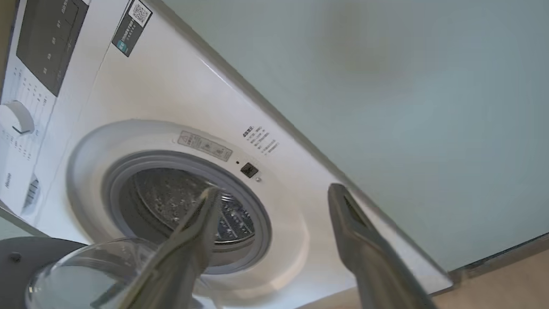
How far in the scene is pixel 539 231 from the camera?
0.388m

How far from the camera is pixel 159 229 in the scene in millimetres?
611

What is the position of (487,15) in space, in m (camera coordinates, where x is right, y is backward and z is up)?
(0.211, -0.250, 0.138)

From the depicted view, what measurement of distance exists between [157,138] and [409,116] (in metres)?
0.357

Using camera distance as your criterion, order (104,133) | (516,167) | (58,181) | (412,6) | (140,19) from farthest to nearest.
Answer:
(58,181)
(104,133)
(516,167)
(140,19)
(412,6)

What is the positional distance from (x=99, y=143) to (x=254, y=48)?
0.298m

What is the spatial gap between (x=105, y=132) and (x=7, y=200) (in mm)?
368

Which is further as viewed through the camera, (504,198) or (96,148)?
(96,148)

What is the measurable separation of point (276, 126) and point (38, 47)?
1.080 ft

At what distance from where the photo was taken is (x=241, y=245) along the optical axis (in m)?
0.551

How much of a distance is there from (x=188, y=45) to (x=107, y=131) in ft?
0.664

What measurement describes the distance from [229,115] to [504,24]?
1.036 feet

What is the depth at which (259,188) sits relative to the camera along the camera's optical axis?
1.445ft

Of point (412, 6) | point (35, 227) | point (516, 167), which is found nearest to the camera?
point (412, 6)

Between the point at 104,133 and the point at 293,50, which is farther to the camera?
the point at 104,133

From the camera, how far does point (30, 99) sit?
382 millimetres

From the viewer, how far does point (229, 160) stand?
415 millimetres

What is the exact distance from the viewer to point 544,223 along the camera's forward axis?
14.91 inches

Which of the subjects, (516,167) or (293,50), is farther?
(516,167)

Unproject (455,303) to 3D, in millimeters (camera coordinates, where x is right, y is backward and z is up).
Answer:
(364, -505, -301)

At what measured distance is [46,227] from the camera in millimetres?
571

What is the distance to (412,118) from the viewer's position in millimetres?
318

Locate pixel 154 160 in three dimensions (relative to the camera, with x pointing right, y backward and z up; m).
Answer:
(-0.198, -0.433, -0.010)
